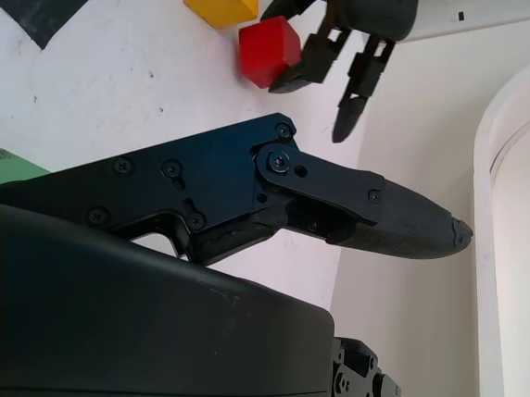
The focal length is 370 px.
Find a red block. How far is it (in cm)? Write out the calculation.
Pixel: (269, 43)
Endpoints: (240, 63), (299, 42)
Size in pixels = √((299 − 240)² + (63 − 42)²) = 63 px
True size ≈ 6.5 cm
Distance = focal length × true size / size in pixels = 370 × 6.5 / 63 = 38.2 cm
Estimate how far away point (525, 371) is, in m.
0.715
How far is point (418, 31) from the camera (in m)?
1.219
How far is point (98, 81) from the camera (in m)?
0.243
